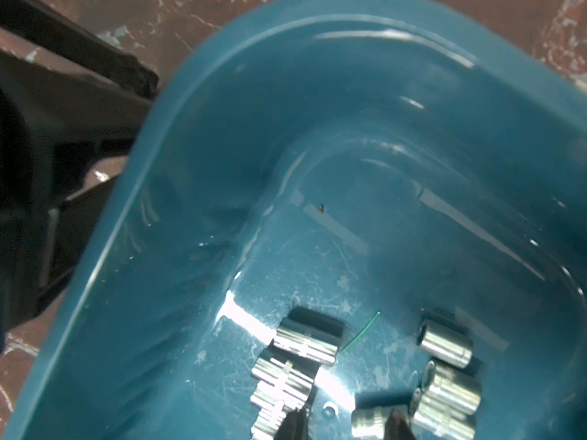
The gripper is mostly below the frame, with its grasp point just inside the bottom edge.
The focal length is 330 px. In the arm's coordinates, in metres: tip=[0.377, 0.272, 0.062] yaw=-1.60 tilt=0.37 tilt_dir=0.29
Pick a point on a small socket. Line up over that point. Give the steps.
Small socket: pixel (366, 424)
Going straight down, the gripper lands at: (356, 356)
Error right in the image ~ 0.005 m
Error up in the image ~ -0.024 m
Image right, in the arm's axes = (cos(yaw), sin(yaw)) = (cos(-1.60), sin(-1.60)) = (-0.029, -1.000)
Image up, in the arm's axes = (-sin(yaw), cos(yaw)) = (1.000, -0.029)
Move = error right * image right + error up * image up = 0.005 * (-0.029, -1.000) + (-0.024) * (1.000, -0.029) = (-0.024, -0.004) m
New position = tip + move = (0.377, 0.272) + (-0.024, -0.004) = (0.353, 0.268) m
Length of the move = sqrt((-0.024)**2 + (-0.004)**2) = 0.024 m
Lined up already (within 0.02 m)? 0.024 >= 0.02, so no
